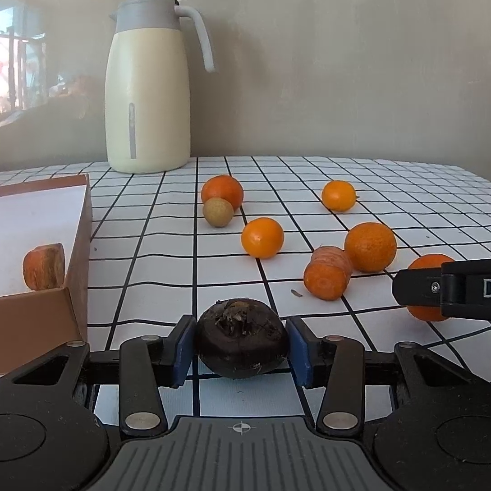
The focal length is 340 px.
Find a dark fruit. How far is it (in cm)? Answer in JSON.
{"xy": [241, 337], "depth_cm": 12.5}
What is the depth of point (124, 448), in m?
0.05
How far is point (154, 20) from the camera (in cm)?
38.7
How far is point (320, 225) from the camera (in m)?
0.32
